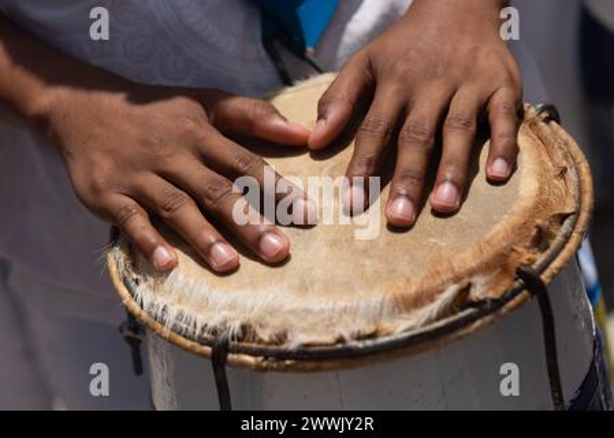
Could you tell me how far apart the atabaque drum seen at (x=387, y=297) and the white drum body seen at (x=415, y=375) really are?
approximately 5.3 cm
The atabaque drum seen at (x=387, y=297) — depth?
approximately 100.1 cm
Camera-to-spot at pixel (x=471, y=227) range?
approximately 103.6 cm
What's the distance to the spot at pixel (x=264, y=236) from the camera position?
approximately 104.0 cm
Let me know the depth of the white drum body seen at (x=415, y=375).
approximately 100.1 cm
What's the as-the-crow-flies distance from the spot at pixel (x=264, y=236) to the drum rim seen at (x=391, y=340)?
approximately 11.8 cm
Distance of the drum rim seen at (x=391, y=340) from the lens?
approximately 98.5 cm
